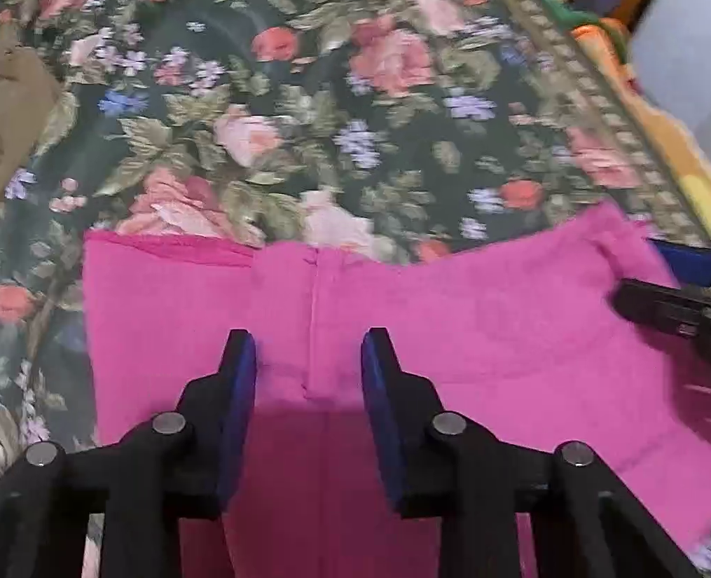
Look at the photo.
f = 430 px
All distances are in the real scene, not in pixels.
- What's the length of the vector from pixel (185,94) to pixel (292,415)? Round it. Spell it out.
- Seventeen centimetres
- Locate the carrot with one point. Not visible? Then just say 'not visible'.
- not visible
- Where in the image can you see a floral bedspread? Not visible? Then just say 'not visible'.
- (237,78)
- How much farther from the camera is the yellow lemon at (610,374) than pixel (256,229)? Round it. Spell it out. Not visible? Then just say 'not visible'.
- not visible
- depth from camera for pixel (634,483)
Round it. Spell it out.
- Thirteen centimetres
